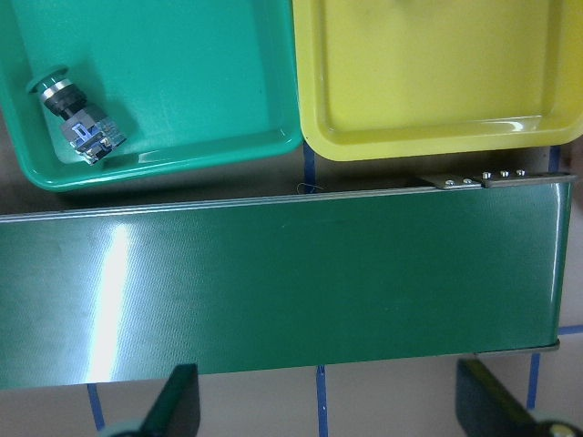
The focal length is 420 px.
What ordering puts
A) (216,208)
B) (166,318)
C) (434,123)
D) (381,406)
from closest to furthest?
(216,208)
(166,318)
(434,123)
(381,406)

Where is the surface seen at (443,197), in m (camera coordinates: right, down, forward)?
(0.118, -0.015, 0.339)

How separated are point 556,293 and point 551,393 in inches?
7.35

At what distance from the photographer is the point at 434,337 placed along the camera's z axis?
0.37 metres

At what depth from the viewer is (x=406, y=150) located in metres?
0.37

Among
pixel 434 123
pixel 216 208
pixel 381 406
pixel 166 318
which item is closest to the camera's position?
pixel 216 208

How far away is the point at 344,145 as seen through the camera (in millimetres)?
366

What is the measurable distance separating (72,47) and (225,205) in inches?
7.66

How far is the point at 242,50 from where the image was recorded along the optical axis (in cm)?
36.7

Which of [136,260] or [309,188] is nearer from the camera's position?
[136,260]

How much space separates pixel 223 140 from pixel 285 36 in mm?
104

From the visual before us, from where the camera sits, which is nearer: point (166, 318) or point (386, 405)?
point (166, 318)

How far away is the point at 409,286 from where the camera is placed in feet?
1.17

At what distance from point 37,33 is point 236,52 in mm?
169

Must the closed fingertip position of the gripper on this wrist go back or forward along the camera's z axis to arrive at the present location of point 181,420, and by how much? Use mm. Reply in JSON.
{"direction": "back", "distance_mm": 37}

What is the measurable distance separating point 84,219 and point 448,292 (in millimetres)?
305

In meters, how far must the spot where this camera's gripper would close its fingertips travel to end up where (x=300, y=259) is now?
0.19

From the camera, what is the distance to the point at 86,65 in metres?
0.36

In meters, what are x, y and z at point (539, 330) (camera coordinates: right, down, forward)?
(0.217, 0.102, 0.375)

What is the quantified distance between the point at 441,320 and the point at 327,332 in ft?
0.33

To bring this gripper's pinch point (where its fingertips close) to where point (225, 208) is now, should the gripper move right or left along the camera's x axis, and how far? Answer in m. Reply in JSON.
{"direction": "left", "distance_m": 0.067}

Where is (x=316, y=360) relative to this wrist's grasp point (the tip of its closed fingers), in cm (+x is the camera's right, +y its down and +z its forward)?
(0.6, 6.8, 21.0)

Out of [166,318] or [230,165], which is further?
[230,165]

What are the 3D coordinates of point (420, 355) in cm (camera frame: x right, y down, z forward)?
(11.0, 12.4, 37.4)

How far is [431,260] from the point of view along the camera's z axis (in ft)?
1.16

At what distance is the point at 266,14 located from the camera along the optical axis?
1.169 ft

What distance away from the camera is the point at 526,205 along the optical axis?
345mm
